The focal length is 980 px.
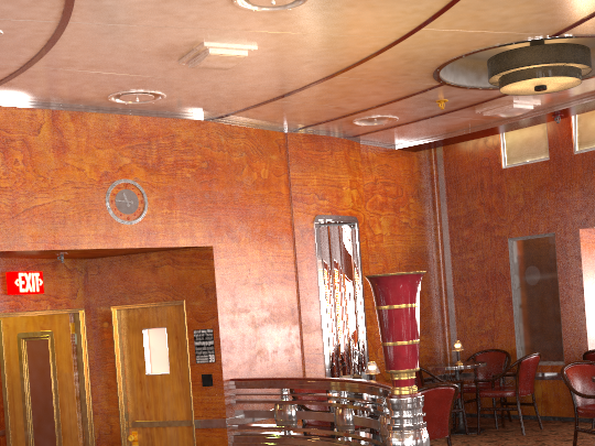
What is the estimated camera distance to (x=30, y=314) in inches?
337

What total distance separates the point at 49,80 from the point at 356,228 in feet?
12.9

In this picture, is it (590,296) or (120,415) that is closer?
(120,415)

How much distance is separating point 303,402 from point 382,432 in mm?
1346

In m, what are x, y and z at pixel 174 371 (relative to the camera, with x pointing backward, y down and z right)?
(-8.89, 1.35, -1.11)

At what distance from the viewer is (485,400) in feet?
36.5

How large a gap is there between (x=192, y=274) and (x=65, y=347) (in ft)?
4.79

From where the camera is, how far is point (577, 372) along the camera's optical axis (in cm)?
806

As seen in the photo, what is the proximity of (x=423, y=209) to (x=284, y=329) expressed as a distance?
2942 mm

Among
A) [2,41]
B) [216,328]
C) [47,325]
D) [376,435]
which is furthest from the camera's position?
[47,325]

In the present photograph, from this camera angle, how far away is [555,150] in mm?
10398

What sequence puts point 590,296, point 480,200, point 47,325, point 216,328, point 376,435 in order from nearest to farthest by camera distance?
point 376,435
point 216,328
point 47,325
point 590,296
point 480,200

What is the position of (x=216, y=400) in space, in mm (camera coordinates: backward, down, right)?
(-8596, 1564, -713)

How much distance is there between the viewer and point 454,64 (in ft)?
26.6

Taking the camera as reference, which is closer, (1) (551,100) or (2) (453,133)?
(1) (551,100)

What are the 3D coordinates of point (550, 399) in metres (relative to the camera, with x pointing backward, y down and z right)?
(-10.42, 1.92, 2.77)

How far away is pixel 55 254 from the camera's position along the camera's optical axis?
8.38 meters

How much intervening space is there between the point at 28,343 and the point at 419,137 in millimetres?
4575

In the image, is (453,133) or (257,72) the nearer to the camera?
(257,72)

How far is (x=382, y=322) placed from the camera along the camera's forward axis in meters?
6.00

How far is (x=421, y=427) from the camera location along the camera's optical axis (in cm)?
592

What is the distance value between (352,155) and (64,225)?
3.48 metres

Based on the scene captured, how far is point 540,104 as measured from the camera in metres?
9.16
